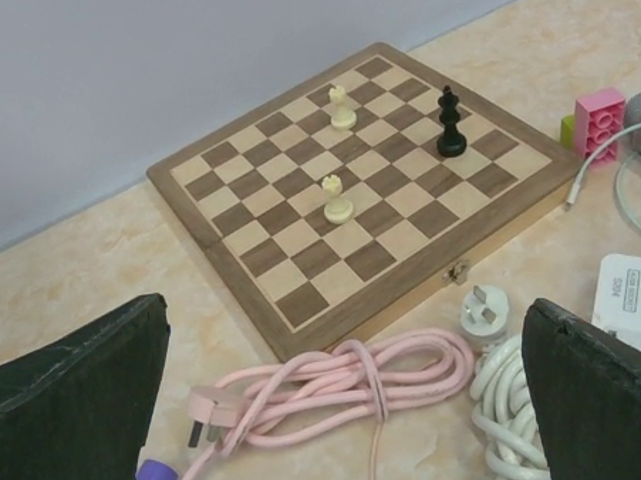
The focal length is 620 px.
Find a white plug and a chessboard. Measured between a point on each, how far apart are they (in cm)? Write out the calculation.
White plug: pixel (485, 304), depth ≈ 39.6 cm
Chessboard: pixel (321, 277), depth ≈ 46.5 cm
Offset in the image plane ≈ 10.8 cm
Depth offset = 46.5 - 39.6 = 6.9 cm
Straight-line distance = √(offset in the image plane² + depth offset²) = √(10.8² + 6.9²) = 12.8 cm
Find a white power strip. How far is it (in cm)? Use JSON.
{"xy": [636, 308], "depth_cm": 38.9}
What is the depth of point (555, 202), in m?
0.492
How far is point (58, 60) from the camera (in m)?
0.549
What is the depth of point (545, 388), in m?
0.131
